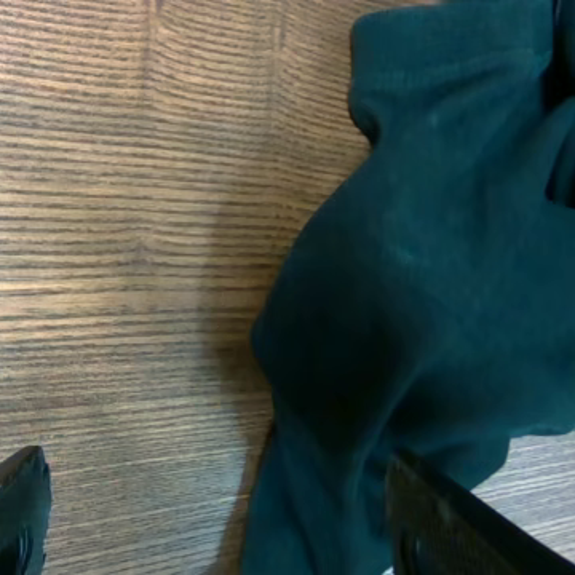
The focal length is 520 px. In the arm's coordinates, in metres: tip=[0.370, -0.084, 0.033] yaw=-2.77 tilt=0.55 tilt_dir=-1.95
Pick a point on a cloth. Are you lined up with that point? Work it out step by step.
Cloth: at (495, 310)
Going straight down, the gripper lands at: (146, 402)
Gap right in the image ≈ 0.112 m
Gap up in the image ≈ 0.023 m
Image right, in the arm's axes = (cos(yaw), sin(yaw)) = (cos(-2.77), sin(-2.77)) = (-0.932, -0.363)
Image up, in the arm's axes = (-sin(yaw), cos(yaw)) = (0.363, -0.932)
Move = gap right × image right + gap up × image up = 0.112 × (-0.932, -0.363) + 0.023 × (0.363, -0.932) = (-0.096, -0.062) m
Target = tip + move = (0.370, -0.084) + (-0.096, -0.062) = (0.274, -0.146) m
Distance to move = √((-0.096)² + (-0.062)²) = 0.114 m
Lined up (within 0.02 m)? 0.114 ≥ 0.02, so no
